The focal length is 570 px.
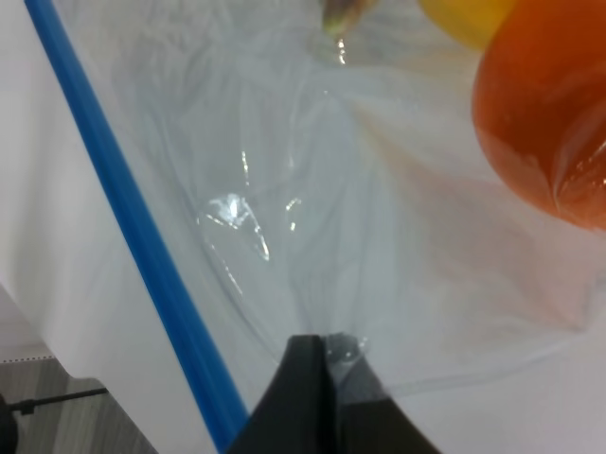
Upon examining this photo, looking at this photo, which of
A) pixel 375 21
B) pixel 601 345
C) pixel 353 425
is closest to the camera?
pixel 353 425

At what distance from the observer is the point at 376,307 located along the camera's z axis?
0.27 m

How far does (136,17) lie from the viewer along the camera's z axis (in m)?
0.41

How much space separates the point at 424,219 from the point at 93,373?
11.59 inches

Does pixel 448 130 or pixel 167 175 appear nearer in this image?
pixel 448 130

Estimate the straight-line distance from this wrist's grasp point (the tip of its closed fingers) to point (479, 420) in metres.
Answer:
0.13

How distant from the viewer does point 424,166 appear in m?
0.26

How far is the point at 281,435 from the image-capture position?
80 millimetres

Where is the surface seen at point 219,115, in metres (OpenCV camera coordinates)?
(-0.052, -0.072, 0.358)

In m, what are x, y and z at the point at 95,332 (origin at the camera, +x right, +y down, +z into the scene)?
(-0.155, 0.077, 0.432)

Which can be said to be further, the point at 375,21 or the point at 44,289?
the point at 44,289

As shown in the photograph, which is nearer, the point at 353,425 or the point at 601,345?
the point at 353,425

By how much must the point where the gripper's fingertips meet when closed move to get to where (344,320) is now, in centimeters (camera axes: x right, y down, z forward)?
(1.6, 1.4, 16.1)

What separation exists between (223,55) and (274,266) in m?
0.14

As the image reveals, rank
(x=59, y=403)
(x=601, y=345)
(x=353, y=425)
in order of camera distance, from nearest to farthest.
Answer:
(x=353, y=425)
(x=601, y=345)
(x=59, y=403)

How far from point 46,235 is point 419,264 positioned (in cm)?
35.8

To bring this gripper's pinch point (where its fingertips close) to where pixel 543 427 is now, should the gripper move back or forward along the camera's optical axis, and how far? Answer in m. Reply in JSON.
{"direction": "forward", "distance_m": 0.089}

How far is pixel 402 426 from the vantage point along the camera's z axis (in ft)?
0.27

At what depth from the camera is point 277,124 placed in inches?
12.77

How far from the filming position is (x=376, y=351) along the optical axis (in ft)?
0.87

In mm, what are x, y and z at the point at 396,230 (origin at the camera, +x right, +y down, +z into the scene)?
(45, 0, 270)

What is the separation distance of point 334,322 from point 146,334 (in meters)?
0.16

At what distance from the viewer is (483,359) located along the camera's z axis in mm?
235

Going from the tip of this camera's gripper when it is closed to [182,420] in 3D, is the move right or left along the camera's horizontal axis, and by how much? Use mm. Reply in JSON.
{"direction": "left", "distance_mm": 78}

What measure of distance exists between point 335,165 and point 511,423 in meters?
0.15

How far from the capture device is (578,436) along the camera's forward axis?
19.8 cm

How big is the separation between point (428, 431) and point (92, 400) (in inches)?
59.04
